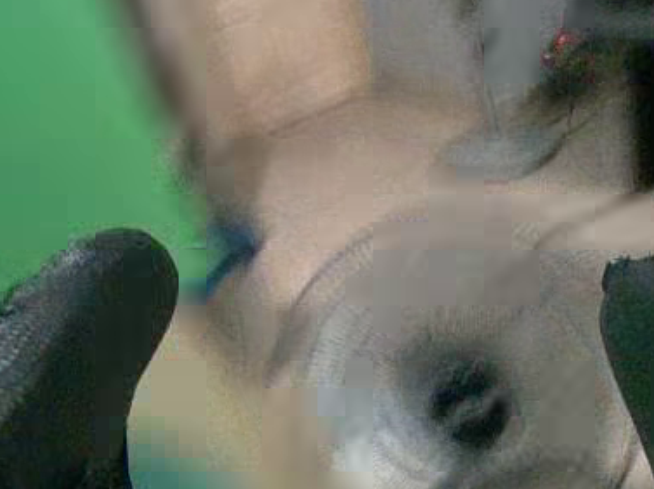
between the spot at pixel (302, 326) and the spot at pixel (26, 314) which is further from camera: spot at pixel (302, 326)
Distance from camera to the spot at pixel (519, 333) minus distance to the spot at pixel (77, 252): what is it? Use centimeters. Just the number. 78.3
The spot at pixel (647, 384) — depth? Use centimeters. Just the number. 8.9
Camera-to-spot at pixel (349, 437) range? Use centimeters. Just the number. 83.2
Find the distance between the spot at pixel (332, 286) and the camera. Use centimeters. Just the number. 87.3
